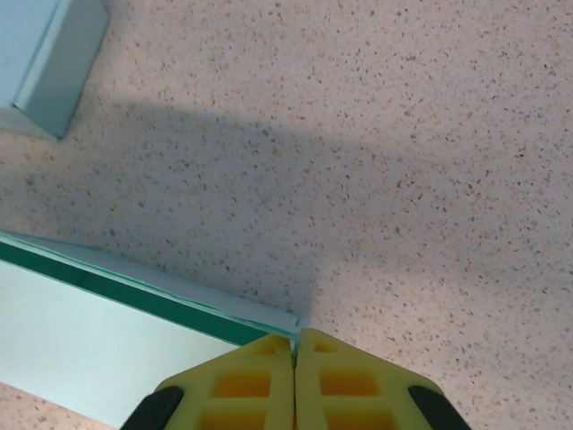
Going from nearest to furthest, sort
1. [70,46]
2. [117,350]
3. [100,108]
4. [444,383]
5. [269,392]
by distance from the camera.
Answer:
[269,392] → [117,350] → [444,383] → [70,46] → [100,108]

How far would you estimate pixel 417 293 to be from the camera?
8.78 inches

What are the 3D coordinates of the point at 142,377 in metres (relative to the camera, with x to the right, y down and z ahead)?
(-0.048, 0.054, 0.116)

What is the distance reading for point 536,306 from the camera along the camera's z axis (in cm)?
21.9

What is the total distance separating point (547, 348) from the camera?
0.214 metres

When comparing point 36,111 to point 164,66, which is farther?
point 164,66

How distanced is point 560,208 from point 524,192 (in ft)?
0.082

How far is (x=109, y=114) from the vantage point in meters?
0.254

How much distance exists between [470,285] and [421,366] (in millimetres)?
60

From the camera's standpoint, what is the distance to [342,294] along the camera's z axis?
224 mm

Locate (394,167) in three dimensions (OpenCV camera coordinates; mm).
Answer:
(73, -33, 241)

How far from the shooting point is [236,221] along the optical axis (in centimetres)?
23.6

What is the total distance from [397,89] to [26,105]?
241 millimetres

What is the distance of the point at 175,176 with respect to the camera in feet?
0.798

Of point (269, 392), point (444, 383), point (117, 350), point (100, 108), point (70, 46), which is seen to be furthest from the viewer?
point (100, 108)

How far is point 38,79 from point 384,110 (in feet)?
0.735

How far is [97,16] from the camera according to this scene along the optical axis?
0.255m

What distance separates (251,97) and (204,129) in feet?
0.133

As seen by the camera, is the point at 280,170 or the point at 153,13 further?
the point at 153,13

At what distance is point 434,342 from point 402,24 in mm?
226

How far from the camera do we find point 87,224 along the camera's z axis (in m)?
0.238

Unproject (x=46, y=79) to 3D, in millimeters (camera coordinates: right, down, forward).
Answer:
(-151, -85, 221)

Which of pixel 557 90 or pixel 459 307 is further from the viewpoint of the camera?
pixel 557 90
